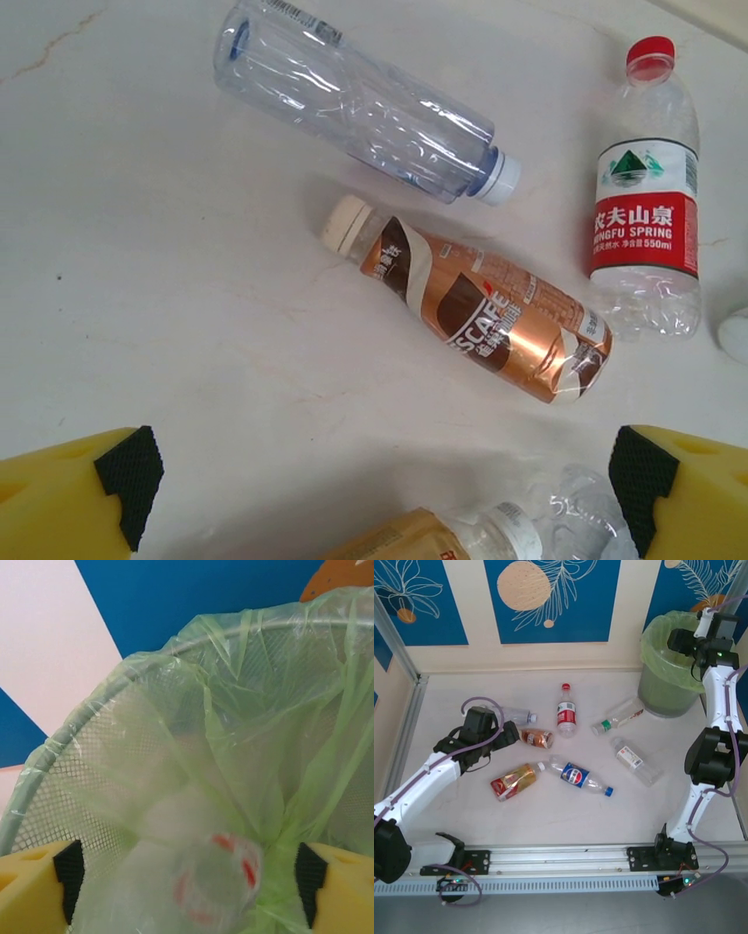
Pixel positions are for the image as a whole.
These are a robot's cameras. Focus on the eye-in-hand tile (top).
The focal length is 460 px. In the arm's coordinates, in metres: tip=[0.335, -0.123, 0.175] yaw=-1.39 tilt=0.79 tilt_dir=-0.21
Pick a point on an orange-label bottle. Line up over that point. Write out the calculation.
Orange-label bottle: at (421, 543)
Spot straight below the gripper: (274, 423)
Gap right in the image ≈ 0.061 m
Gap up in the image ≈ -0.051 m
Image right, in the arm's axes = (cos(yaw), sin(yaw)) = (cos(-1.39), sin(-1.39)) = (0.180, -0.984)
Image up, in the arm's axes = (-sin(yaw), cos(yaw)) = (0.984, 0.180)
Move = gap right × image right + gap up × image up = 0.061 × (0.180, -0.984) + (-0.051) × (0.984, 0.180) = (-0.039, -0.069) m
New position = tip + move = (0.335, -0.123) + (-0.039, -0.069) = (0.296, -0.192) m
Distance to move = √((-0.039)² + (-0.069)²) = 0.079 m
Lined up already (within 0.02 m)? 0.079 ≥ 0.02, so no
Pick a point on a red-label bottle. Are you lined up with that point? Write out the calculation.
Red-label bottle: at (645, 210)
Spot straight below the gripper: (274, 423)
Gap right in the image ≈ 0.218 m
Gap up in the image ≈ 0.126 m
Image right, in the arm's axes = (cos(yaw), sin(yaw)) = (cos(-1.39), sin(-1.39)) = (0.180, -0.984)
Image up, in the arm's axes = (-sin(yaw), cos(yaw)) = (0.984, 0.180)
Move = gap right × image right + gap up × image up = 0.218 × (0.180, -0.984) + 0.126 × (0.984, 0.180) = (0.163, -0.192) m
New position = tip + move = (0.335, -0.123) + (0.163, -0.192) = (0.498, -0.315) m
Distance to move = √(0.163² + (-0.192)²) = 0.252 m
Lined up (within 0.02 m)? 0.252 ≥ 0.02, so no
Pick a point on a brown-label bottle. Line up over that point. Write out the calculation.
Brown-label bottle: at (485, 316)
Spot straight below the gripper: (274, 423)
Gap right in the image ≈ 0.095 m
Gap up in the image ≈ 0.052 m
Image right, in the arm's axes = (cos(yaw), sin(yaw)) = (cos(-1.39), sin(-1.39)) = (0.180, -0.984)
Image up, in the arm's axes = (-sin(yaw), cos(yaw)) = (0.984, 0.180)
Move = gap right × image right + gap up × image up = 0.095 × (0.180, -0.984) + 0.052 × (0.984, 0.180) = (0.068, -0.084) m
New position = tip + move = (0.335, -0.123) + (0.068, -0.084) = (0.403, -0.207) m
Distance to move = √(0.068² + (-0.084)²) = 0.108 m
Lined up already (within 0.02 m)? 0.108 ≥ 0.02, so no
